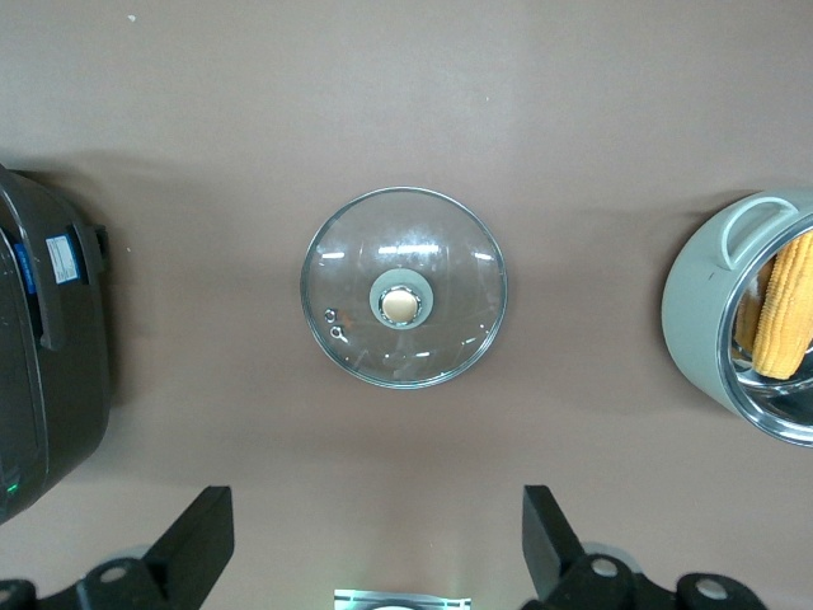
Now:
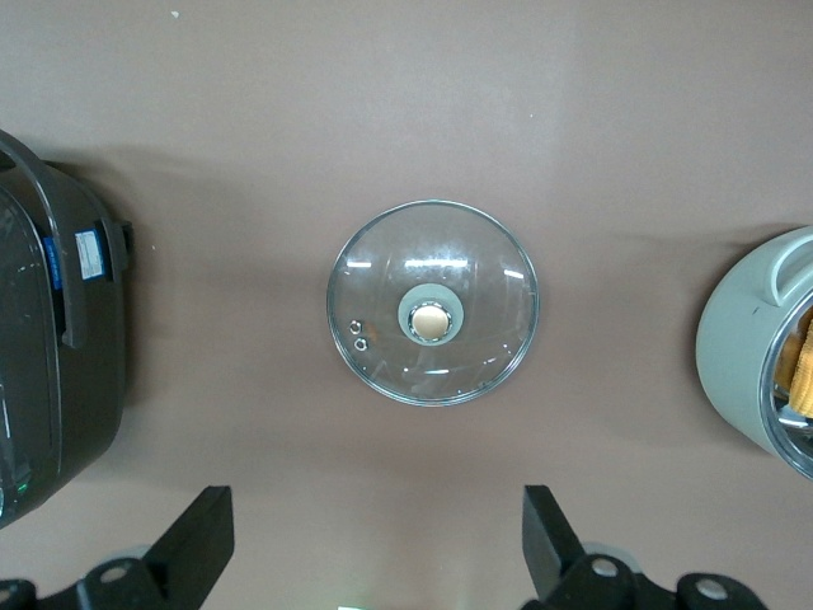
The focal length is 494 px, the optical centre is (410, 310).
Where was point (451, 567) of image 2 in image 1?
[441, 544]
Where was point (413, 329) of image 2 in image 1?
[384, 314]
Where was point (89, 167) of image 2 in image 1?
[59, 173]
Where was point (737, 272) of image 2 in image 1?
[695, 240]
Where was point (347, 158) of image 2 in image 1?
[311, 151]
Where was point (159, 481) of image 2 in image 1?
[151, 478]
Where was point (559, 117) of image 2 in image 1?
[515, 99]
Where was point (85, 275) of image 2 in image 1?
[60, 279]
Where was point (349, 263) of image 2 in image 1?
[323, 254]
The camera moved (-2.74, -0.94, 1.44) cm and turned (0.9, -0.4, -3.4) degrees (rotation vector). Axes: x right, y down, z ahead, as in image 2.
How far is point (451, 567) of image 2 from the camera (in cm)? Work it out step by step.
Same point in image 1: (441, 544)
Lens distortion: small
With the camera's turn undone = (441, 544) rotated by (-0.9, 0.4, 3.4) degrees = (430, 555)
Parallax in x = 430 - 451 = -21 px
Pixels from centre = 430 - 410 = 20 px
Depth = (focal length · move right - pixels from centre · move ahead) / parallax = (494 · (-2.74) - 20 · 1.44) / (-21) = (-1353.56 - 28.8) / (-21) = -1382.36 / (-21) = 65.8 cm
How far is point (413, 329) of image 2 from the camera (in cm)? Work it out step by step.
Same point in image 1: (384, 314)
Lens distortion: small
With the camera's turn undone = (384, 314) rotated by (-0.9, 0.4, 3.4) degrees = (387, 320)
Parallax in x = 387 - 413 = -26 px
Pixels from centre = 387 - 410 = -23 px
Depth = (focal length · move right - pixels from centre · move ahead) / parallax = (494 · (-2.74) - (-23) · 1.44) / (-26) = (-1353.56 - (-33.12)) / (-26) = -1320.44 / (-26) = 50.8 cm
